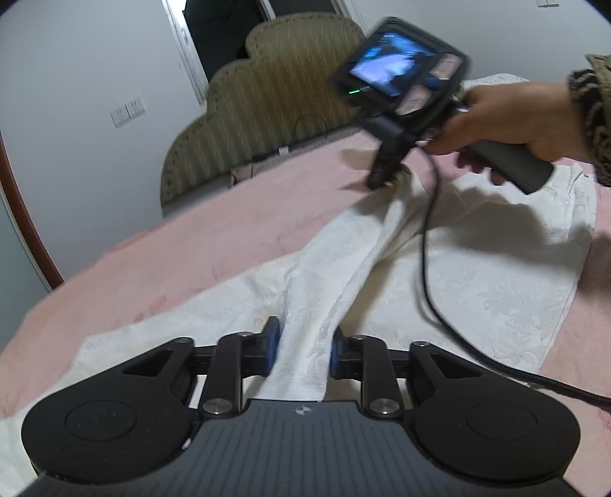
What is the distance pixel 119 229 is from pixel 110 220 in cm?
6.8

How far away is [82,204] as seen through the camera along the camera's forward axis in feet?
3.626

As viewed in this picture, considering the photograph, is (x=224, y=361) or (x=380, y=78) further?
(x=380, y=78)

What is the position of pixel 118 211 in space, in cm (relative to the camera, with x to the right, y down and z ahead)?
(-92.7, -22.6, 121.0)

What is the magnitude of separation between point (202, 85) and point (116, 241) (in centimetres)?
92.1

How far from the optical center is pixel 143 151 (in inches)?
46.33

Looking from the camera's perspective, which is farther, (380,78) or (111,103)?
(111,103)

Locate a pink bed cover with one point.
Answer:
(229,214)

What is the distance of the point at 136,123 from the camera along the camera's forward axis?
3.674ft

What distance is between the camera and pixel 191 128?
122.4 cm

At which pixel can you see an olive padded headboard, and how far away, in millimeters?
[275, 88], 1320 millimeters

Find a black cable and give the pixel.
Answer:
(424,267)

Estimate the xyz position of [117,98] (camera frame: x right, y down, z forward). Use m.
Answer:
(-0.925, -0.790, 1.033)

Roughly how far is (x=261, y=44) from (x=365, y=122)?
57.49 inches

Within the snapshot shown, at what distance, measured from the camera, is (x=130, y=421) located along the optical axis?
48mm

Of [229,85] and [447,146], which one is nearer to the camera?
[447,146]

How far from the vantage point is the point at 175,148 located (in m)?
1.221

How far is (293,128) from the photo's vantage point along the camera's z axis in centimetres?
143.8

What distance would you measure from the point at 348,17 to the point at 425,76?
185.4 cm

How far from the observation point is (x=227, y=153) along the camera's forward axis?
133.9 centimetres
